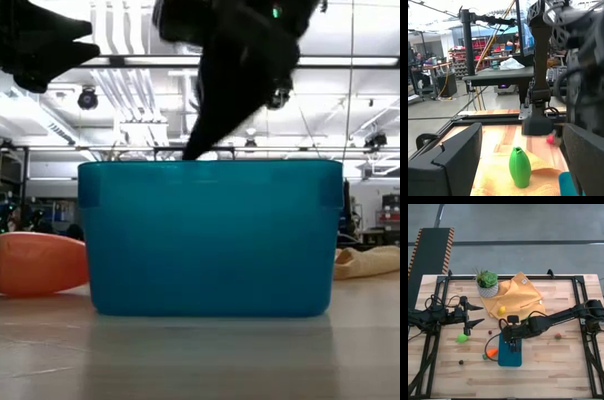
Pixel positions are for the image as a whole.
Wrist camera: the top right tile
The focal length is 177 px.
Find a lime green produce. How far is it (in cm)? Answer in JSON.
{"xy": [519, 166], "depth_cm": 38.2}
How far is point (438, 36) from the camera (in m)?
5.083
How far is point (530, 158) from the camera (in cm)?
47.2
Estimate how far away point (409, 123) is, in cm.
330.4
